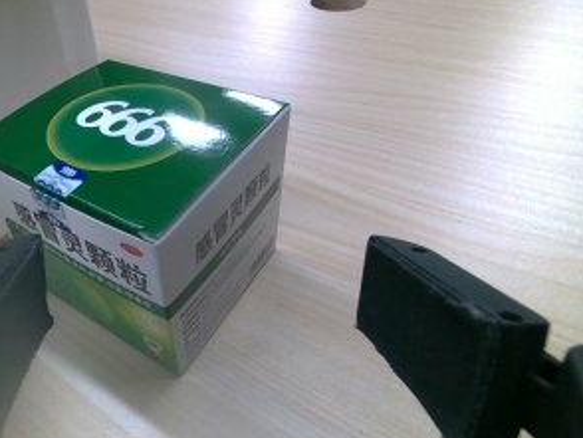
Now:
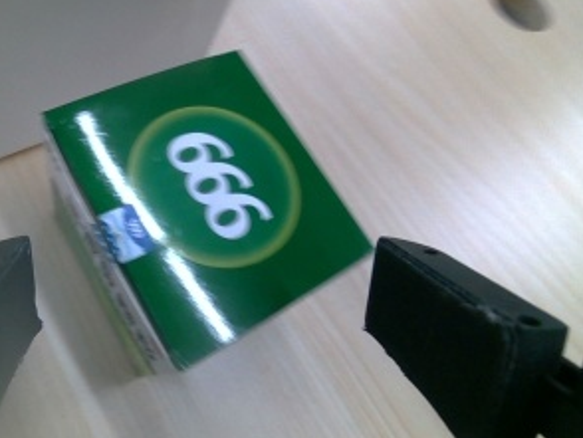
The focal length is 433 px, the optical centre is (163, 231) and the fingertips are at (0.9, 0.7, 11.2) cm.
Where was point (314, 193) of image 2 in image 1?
[209, 95]
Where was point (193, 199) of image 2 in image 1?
[110, 136]
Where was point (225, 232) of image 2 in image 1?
[146, 143]
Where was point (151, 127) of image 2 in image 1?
[56, 116]
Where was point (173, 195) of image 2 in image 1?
[92, 141]
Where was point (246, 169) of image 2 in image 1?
[146, 105]
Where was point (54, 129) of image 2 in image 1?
out of view
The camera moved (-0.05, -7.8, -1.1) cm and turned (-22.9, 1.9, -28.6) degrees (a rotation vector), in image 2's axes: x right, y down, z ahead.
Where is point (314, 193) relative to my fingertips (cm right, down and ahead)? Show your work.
Match in image 1: (209, 95)
Lens distortion: small
Corrected for the turn = (209, 95) rotated by (22.9, -1.9, 28.6) degrees = (325, -77)
Parallax in y = -77 - 193 = -270 px
Pixels from centre = -77 - 231 = -308 px
Depth = (focal length * move down - pixels from centre * move ahead) / parallax = (433 * (-7.8) - (-308) * (-1.1)) / (-270) = (-3377.4 - 338.8) / (-270) = -3716.2 / (-270) = 13.8 cm
Right of the camera = (x - centre x) * depth / focal length = (314 - 163) * 13.8 / 433 = 4.8 cm
Down from the camera = (y - centre y) * depth / focal length = (193 - 231) * 13.8 / 433 = -1.2 cm
Offset = (right, down, depth) - fingertips = (4.8, -1.2, 13.8) - (0.9, 0.7, 11.2) = (3.9, -1.9, 2.6) cm
Between the fingers? no
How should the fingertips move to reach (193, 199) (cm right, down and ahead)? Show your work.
Match in image 1: (110, 136)
Lens distortion: small
Corrected for the turn = (110, 136) rotated by (22.9, -1.9, 28.6) degrees = (195, -90)
Parallax in y = -90 - 199 = -289 px
Pixels from centre = -90 - 231 = -321 px
Depth = (focal length * move down - pixels from centre * move ahead) / parallax = (433 * (-7.8) - (-321) * (-1.1)) / (-289) = (-3377.4 - 353.1) / (-289) = -3730.5 / (-289) = 12.9 cm
Right of the camera = (x - centre x) * depth / focal length = (193 - 163) * 12.9 / 433 = 0.9 cm
Down from the camera = (y - centre y) * depth / focal length = (199 - 231) * 12.9 / 433 = -1.0 cm
Offset = (right, down, depth) - fingertips = (0.9, -1.0, 12.9) - (0.9, 0.7, 11.2) = (0.0, -1.7, 1.7) cm
Between the fingers? no
